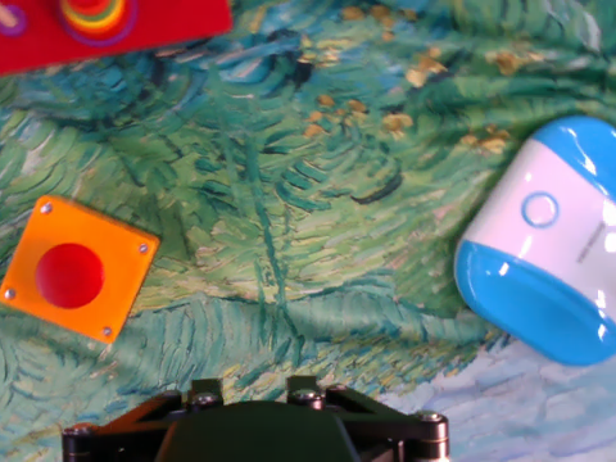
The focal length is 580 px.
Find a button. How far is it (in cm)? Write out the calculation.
Pixel: (540, 207)
Opposite edges: (522, 210), (557, 210)
Apparent size = 557 - 522 = 35 px
Physical size ~ 2.5 cm
Depth = focal length * physical size / apparent size = 580 * 2.5 / 35 = 41.4 cm
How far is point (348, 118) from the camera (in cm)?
43.2
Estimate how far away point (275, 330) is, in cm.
44.5
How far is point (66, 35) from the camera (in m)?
0.402
